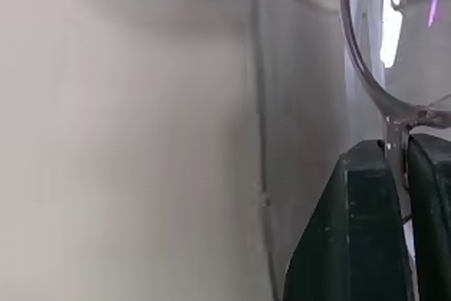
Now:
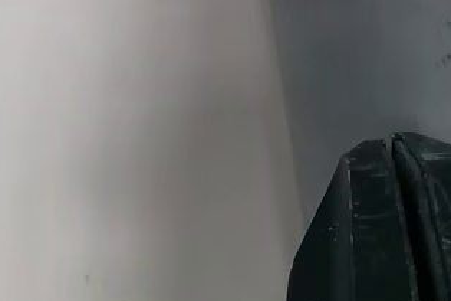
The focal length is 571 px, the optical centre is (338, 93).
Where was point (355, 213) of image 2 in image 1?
on the gripper
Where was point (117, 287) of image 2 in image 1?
out of view
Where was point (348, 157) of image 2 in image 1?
on the gripper
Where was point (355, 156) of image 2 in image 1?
on the gripper
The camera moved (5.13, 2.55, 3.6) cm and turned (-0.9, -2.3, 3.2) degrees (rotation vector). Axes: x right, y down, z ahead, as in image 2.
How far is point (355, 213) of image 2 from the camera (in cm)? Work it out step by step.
In image 1: it moves with the camera, so can't triangulate
Depth: about 7.2 cm
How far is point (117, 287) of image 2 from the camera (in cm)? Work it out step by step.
In image 1: out of view, so can't triangulate
Depth: about 16.3 cm
